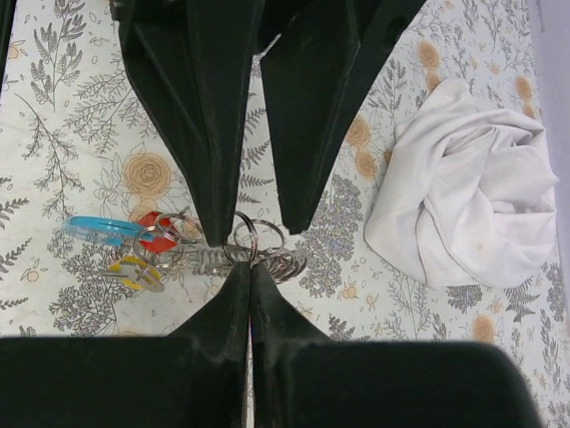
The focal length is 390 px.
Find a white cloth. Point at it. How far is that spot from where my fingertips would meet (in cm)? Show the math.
Where the fingertips would meet: pixel (251, 274), depth ~ 14.9 cm
White cloth: pixel (464, 212), depth ~ 45.2 cm
Ahead = object depth - fingertip depth = 45.2 - 14.9 = 30.3 cm
Right of the fingertips ~ 24.6 cm
Down from the fingertips ~ -3.3 cm
Distance = sqrt(ahead**2 + right**2 + down**2) = sqrt(30.3**2 + 24.6**2 + (-3.3)**2) = 39.2 cm
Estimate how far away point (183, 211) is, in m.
0.333
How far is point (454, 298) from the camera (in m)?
0.454
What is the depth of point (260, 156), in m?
0.376
